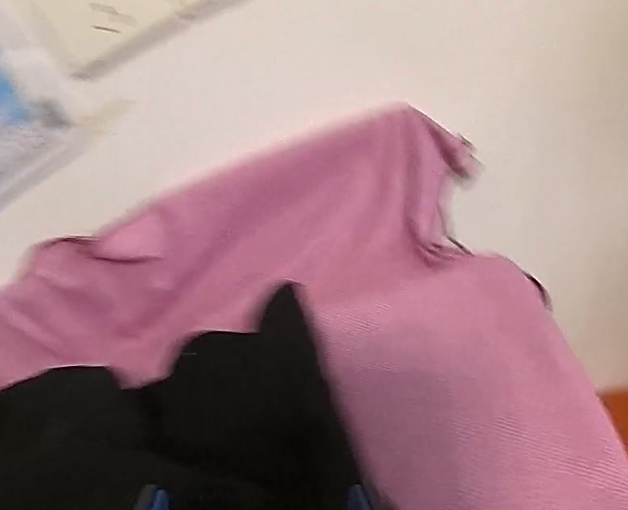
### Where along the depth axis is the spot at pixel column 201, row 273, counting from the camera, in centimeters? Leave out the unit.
38.7

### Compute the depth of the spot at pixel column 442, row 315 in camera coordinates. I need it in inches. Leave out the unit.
10.3

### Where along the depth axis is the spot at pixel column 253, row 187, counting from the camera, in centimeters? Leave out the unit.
37.0

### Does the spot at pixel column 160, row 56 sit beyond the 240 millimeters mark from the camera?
yes

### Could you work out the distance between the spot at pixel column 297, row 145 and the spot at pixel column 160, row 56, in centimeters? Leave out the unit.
12.1

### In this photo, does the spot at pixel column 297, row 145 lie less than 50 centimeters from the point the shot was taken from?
yes

